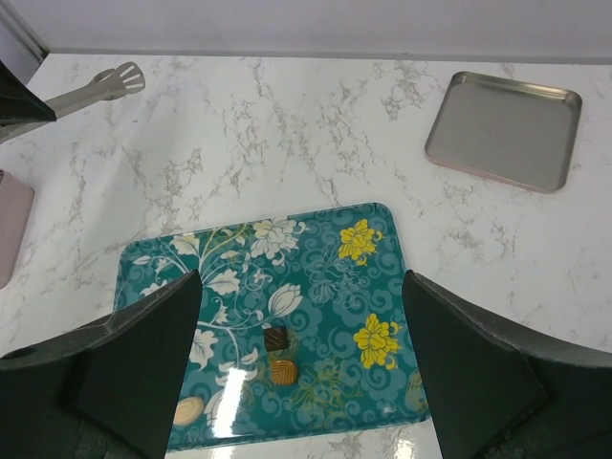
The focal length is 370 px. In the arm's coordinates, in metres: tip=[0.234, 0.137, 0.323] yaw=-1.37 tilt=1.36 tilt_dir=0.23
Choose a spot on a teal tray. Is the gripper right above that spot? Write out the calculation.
Teal tray: at (319, 274)
Going straight down, the gripper lands at: (344, 377)
Gap right in the image ≈ -0.024 m
Gap up in the image ≈ 0.123 m
Image right, in the arm's axes = (cos(yaw), sin(yaw)) = (cos(-1.37), sin(-1.37)) = (0.199, -0.980)
Image up, in the arm's axes = (-sin(yaw), cos(yaw)) = (0.980, 0.199)
Move = gap right × image right + gap up × image up = -0.024 × (0.199, -0.980) + 0.123 × (0.980, 0.199) = (0.116, 0.048) m
New position = tip + move = (0.234, 0.137) + (0.116, 0.048) = (0.350, 0.185) m
Length of the move = √(0.116² + 0.048²) = 0.126 m
Lined up (within 0.02 m)? 0.126 ≥ 0.02, so no
